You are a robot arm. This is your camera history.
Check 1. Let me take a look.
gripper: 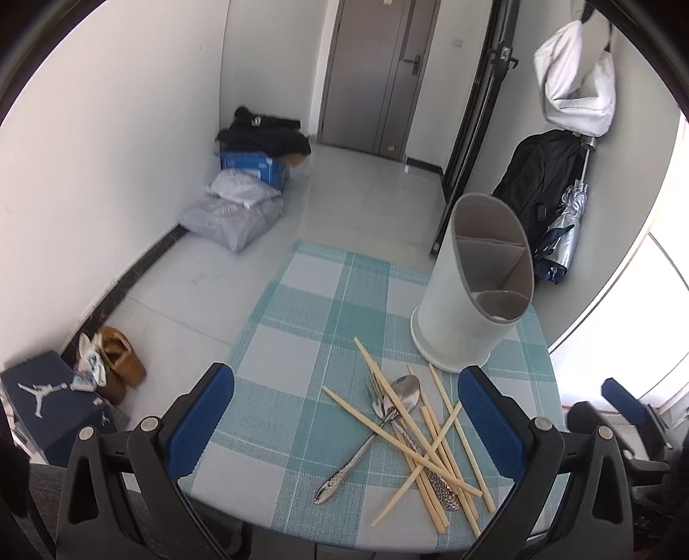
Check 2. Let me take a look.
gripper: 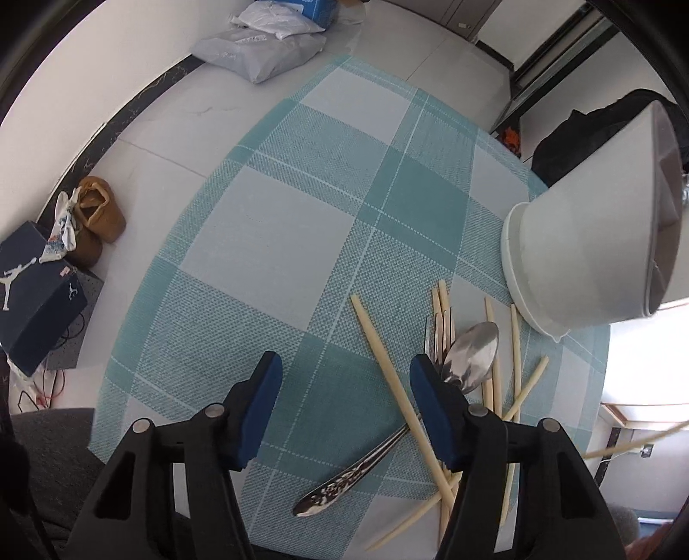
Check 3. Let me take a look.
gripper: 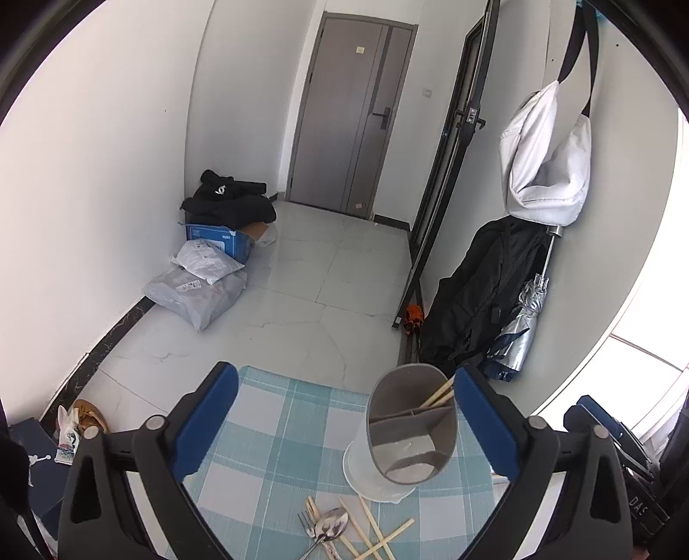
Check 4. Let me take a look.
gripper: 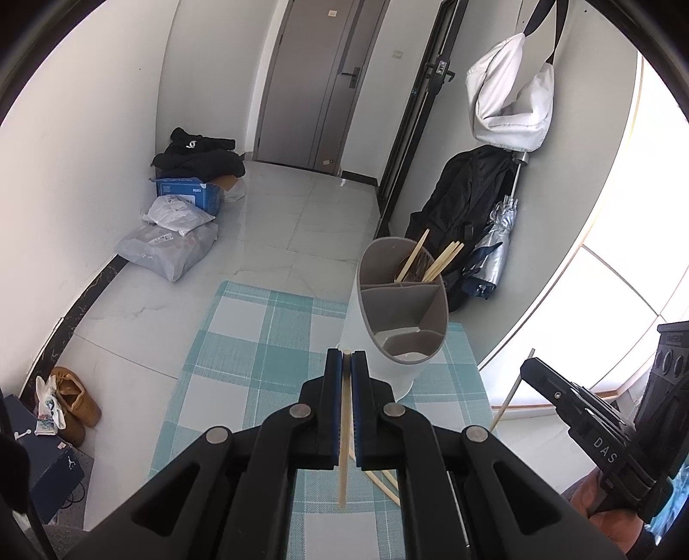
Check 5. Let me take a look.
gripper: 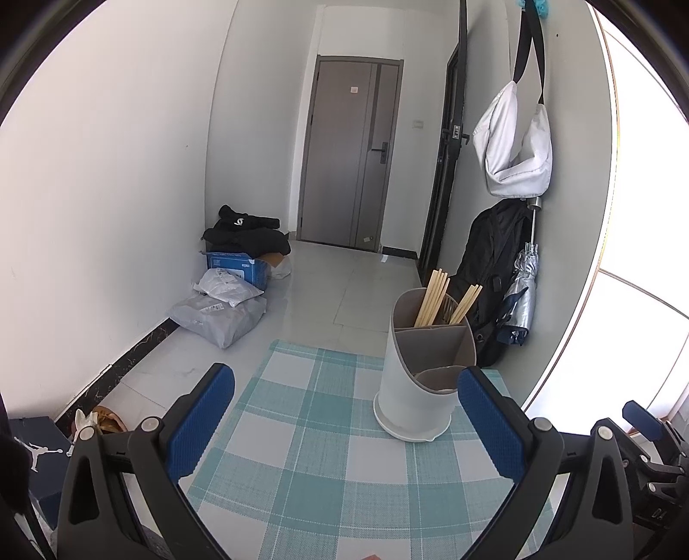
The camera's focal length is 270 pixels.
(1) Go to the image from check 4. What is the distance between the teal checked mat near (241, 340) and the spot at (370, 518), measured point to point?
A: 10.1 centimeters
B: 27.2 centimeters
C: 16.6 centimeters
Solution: B
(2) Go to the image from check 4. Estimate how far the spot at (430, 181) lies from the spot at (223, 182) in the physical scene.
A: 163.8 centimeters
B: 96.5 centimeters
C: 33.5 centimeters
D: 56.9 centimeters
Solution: B
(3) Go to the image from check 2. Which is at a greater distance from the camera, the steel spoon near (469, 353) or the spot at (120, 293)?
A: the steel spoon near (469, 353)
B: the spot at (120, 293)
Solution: B
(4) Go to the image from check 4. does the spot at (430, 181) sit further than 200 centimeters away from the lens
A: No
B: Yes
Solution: A
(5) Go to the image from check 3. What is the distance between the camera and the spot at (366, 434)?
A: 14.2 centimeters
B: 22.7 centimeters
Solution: B
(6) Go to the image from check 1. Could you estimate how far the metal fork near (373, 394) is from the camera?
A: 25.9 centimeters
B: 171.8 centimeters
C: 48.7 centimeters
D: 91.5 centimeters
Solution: A
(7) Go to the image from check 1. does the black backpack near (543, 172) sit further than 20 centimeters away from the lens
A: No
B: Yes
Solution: B
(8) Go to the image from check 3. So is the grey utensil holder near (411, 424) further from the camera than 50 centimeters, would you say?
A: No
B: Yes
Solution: A
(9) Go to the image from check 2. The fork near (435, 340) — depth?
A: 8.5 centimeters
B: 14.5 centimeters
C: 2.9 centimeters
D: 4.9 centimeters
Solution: B
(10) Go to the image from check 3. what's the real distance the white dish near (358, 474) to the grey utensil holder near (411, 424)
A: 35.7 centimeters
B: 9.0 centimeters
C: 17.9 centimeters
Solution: B
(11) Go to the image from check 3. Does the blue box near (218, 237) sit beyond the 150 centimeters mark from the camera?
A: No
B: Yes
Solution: A
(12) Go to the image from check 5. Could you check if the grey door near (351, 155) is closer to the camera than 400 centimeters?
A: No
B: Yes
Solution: B
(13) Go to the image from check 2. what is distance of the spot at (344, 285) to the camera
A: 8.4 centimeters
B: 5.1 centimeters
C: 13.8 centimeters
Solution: C
